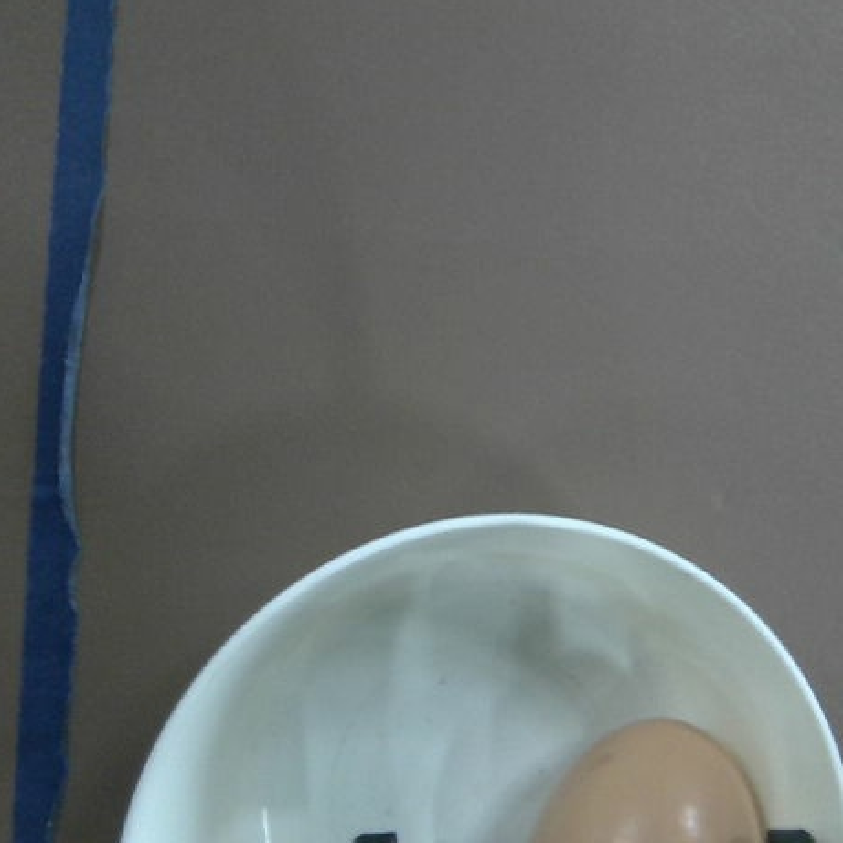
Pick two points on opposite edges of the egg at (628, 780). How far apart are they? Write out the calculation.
Real size ≈ 3.7 cm
Edges: (562, 780), (746, 780)
Size in pixels = 746 - 562 = 184 px
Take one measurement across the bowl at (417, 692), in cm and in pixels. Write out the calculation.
Real size ≈ 12.0 cm
Edges: (196, 678), (803, 678)
Size in pixels = 803 - 196 = 607 px
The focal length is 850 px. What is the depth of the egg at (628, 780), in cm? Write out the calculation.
Depth = focal length * real size / size in pixels = 850 * 3.7 / 184 = 17.1 cm
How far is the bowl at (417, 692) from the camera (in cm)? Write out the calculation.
Depth = focal length * real size / size in pixels = 850 * 12.0 / 607 = 16.8 cm
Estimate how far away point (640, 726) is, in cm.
17.5
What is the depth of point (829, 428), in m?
0.201
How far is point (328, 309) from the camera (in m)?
0.182
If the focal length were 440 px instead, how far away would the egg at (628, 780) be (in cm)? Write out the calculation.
Depth = focal length * real size / size in pixels = 440 * 3.7 / 184 = 8.8 cm
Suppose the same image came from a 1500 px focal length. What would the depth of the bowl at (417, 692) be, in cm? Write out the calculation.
Depth = focal length * real size / size in pixels = 1500 * 12.0 / 607 = 29.7 cm
